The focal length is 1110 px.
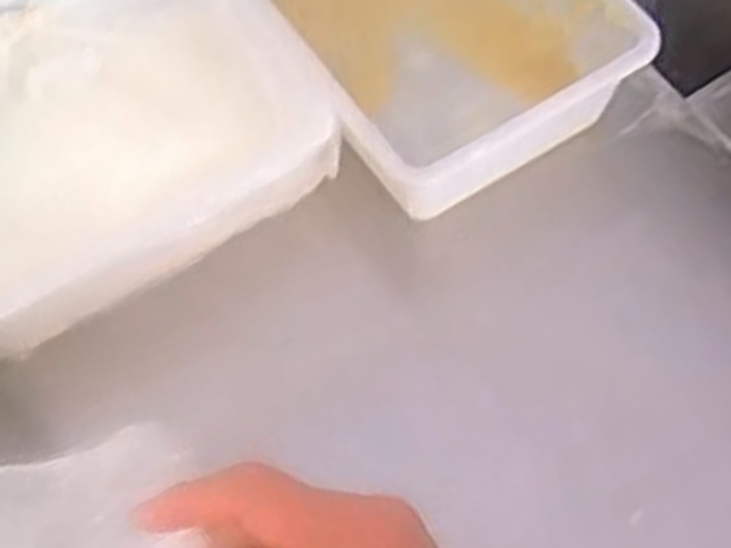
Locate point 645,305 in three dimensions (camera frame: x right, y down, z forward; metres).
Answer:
(0.204, 0.024, 0.817)

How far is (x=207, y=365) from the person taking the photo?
0.819 m

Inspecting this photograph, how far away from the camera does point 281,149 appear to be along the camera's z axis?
828 millimetres

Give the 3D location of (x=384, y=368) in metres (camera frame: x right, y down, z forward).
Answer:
(0.013, 0.069, 0.792)

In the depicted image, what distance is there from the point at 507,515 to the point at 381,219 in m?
0.252

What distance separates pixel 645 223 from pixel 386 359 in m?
0.231

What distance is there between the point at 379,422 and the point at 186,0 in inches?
14.12

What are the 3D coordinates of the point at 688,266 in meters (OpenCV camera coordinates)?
(0.240, -0.004, 0.837)

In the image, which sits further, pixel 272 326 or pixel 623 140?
pixel 623 140

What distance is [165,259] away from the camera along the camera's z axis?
0.833 metres

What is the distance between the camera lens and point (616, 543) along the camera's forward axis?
737mm

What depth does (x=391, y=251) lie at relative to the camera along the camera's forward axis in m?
0.844

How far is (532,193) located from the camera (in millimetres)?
872

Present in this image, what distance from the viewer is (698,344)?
2.637 feet

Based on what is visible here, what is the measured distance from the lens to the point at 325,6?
916 mm

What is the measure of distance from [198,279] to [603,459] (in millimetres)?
324

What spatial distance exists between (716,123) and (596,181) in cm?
11.4

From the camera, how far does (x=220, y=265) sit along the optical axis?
841mm

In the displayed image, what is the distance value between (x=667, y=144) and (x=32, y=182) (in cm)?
49.7
